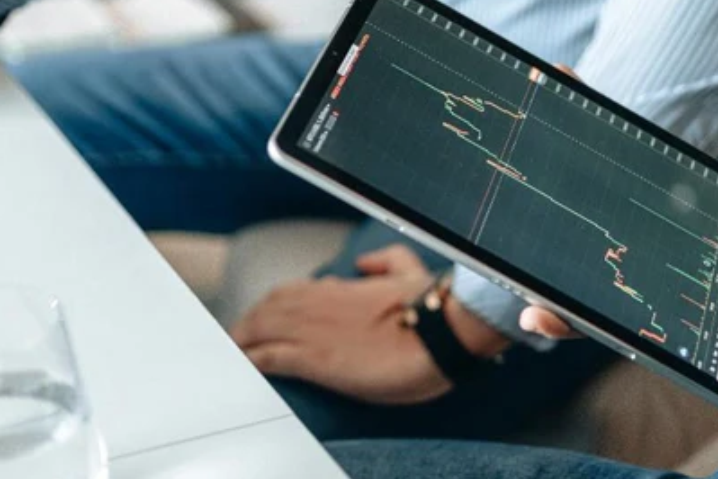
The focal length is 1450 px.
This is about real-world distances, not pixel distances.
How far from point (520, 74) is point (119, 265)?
249mm

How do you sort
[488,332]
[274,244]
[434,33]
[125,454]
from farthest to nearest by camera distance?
[274,244] > [488,332] > [434,33] > [125,454]

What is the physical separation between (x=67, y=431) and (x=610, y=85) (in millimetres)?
726

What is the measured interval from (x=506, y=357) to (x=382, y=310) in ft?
0.35

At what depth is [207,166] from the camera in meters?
1.49

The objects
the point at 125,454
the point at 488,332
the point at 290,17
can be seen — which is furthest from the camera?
the point at 290,17

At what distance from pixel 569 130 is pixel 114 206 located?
0.91 ft

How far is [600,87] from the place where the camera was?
3.96 ft

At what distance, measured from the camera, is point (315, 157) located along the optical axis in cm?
70

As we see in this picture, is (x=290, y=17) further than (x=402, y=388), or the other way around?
(x=290, y=17)

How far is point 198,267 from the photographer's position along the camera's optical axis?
6.11ft

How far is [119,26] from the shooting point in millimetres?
2206

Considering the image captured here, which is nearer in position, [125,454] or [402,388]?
[125,454]

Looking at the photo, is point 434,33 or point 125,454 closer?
point 125,454

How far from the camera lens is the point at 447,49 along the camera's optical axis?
2.65 feet

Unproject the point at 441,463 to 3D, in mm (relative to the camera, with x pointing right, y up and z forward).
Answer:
(53, -144, 924)

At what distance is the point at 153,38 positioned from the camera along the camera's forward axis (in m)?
2.14

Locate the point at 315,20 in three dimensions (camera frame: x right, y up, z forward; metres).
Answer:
(-0.07, 0.33, 2.25)

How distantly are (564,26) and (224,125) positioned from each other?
363 millimetres

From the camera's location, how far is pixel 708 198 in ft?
2.72

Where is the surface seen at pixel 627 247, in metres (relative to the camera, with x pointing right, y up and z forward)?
(0.14, 0.00, 0.76)

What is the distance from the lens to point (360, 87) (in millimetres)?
751

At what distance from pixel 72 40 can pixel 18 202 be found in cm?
131
